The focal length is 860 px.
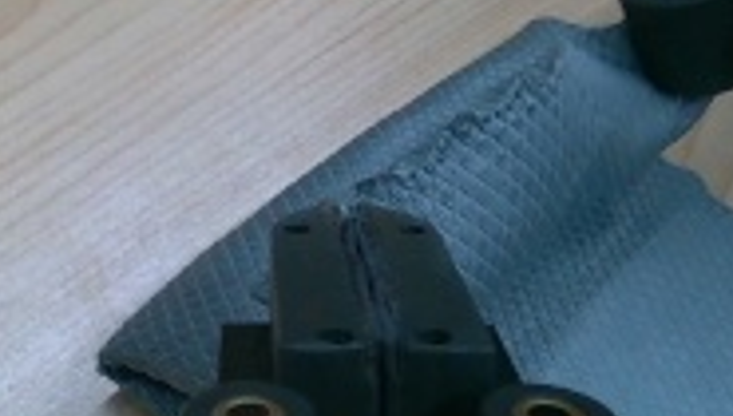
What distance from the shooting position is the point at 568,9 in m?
0.220

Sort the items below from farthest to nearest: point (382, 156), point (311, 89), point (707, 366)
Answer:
point (311, 89)
point (707, 366)
point (382, 156)

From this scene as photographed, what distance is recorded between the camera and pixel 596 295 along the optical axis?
0.550ft

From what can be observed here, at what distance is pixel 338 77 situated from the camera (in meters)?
0.191

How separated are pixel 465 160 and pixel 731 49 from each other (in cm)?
5.8

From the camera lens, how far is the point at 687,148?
0.203 metres

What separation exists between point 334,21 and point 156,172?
5.9 centimetres

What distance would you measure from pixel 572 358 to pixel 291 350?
0.092m

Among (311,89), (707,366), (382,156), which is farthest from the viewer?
(311,89)

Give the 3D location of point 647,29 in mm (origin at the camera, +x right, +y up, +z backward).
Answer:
(45, 29, -147)

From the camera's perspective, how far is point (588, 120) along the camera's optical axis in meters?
0.139

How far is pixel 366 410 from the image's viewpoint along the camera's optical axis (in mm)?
78

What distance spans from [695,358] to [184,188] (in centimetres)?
10.1

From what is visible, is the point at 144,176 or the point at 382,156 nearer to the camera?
the point at 382,156

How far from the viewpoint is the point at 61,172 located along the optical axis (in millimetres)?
162

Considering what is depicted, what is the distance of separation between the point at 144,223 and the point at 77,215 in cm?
1.3

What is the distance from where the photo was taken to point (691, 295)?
173 mm

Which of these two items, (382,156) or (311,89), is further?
(311,89)

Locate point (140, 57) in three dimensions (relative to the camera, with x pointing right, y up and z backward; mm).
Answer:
(-49, 32, -182)

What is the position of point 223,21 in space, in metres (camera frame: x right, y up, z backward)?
(-0.033, 0.042, -0.193)

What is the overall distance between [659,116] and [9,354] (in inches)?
4.64

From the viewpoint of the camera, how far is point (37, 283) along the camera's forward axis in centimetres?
14.9
